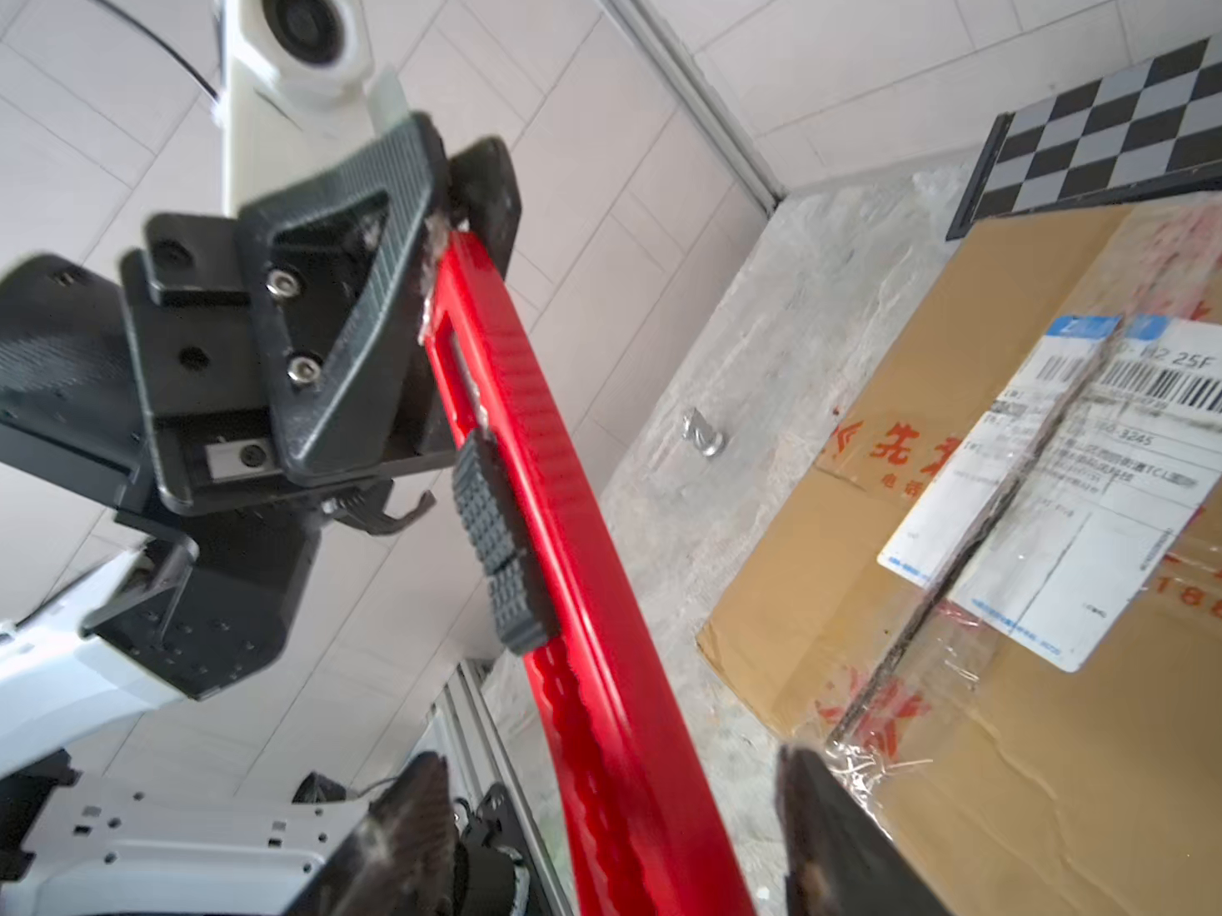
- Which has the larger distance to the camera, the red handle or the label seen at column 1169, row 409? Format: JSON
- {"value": "label"}
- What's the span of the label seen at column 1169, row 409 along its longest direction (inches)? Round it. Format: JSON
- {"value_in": 5}
